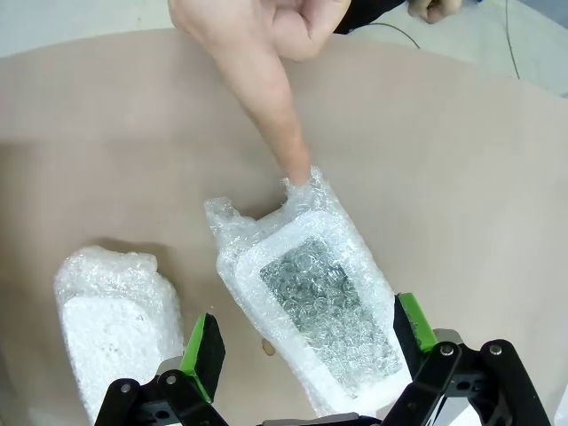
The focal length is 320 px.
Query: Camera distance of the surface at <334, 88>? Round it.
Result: About 22 cm.
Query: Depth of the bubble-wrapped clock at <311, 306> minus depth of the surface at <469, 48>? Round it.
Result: About -97 cm.
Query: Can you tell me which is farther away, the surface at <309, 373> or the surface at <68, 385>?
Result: The surface at <68, 385>.
